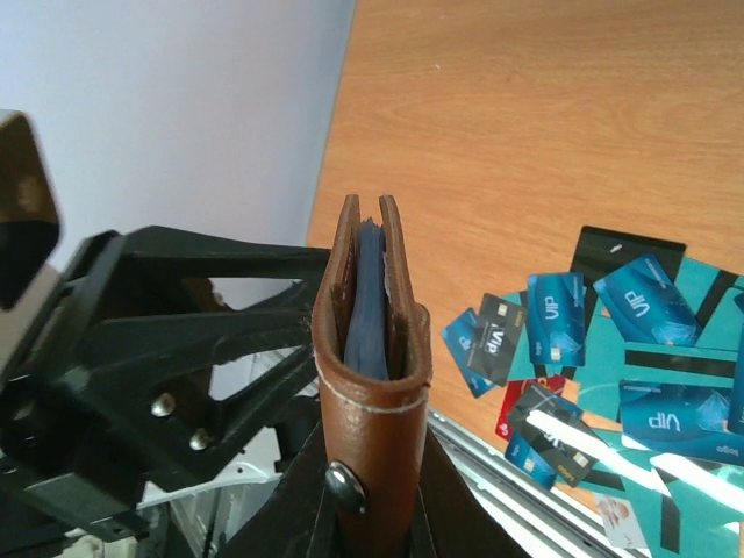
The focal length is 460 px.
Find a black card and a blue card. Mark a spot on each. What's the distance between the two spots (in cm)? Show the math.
Black card: at (500, 324), depth ≈ 47.1 cm
Blue card: at (553, 293), depth ≈ 43.0 cm
Difference across the image ≈ 5.2 cm
Depth difference = 47.1 - 43.0 = 4.1 cm
Straight-line distance = √(difference across the image² + depth difference²) = √(5.2² + 4.1²) = 6.6 cm
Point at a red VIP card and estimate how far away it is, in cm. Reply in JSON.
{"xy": [515, 388], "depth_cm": 45.5}
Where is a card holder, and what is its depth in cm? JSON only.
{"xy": [373, 417], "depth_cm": 4.8}
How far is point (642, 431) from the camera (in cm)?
36.5
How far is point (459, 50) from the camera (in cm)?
53.3
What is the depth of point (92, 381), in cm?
12.1
